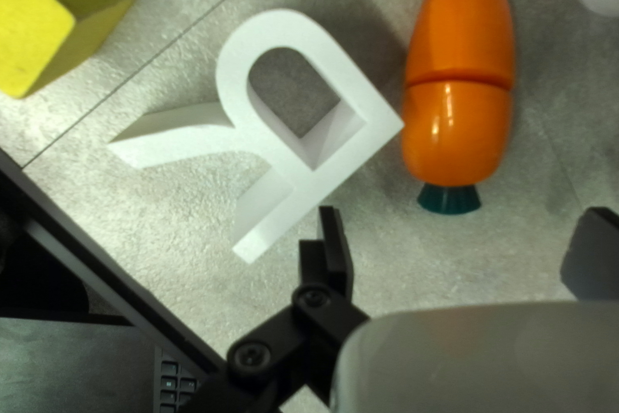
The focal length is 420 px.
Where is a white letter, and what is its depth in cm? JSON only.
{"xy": [366, 105], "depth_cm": 11.6}
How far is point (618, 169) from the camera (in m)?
0.173
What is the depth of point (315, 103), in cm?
15.4
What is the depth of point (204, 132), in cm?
11.5
